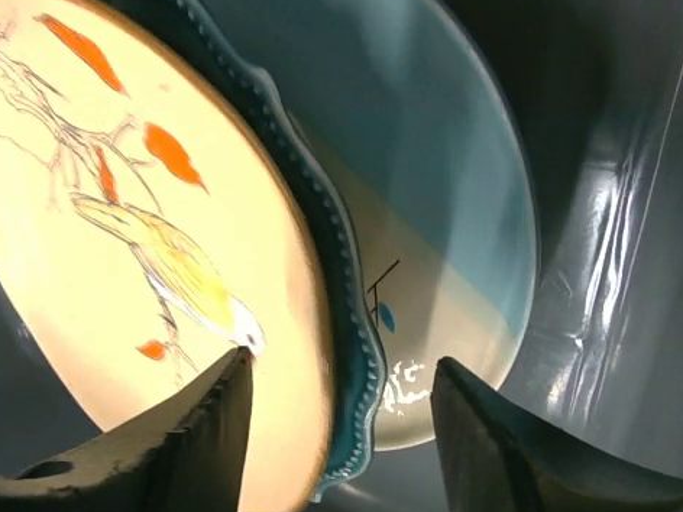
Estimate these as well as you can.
(1) Where along the depth axis is the cream-and-blue plate at 455,158, counting from the camera? In cm, please. It may not be in the frame, in which case answer "unknown".
Solution: roughly 16.8 cm
(2) Need depth of point 550,278 from the camera. In cm, please.
Solution: roughly 21.1 cm
(3) In three-dimensional space, how far apart are point 427,211 and point 103,493? In cm, please.
Solution: roughly 13.9 cm
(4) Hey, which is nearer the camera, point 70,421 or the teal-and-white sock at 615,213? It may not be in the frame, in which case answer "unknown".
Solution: unknown
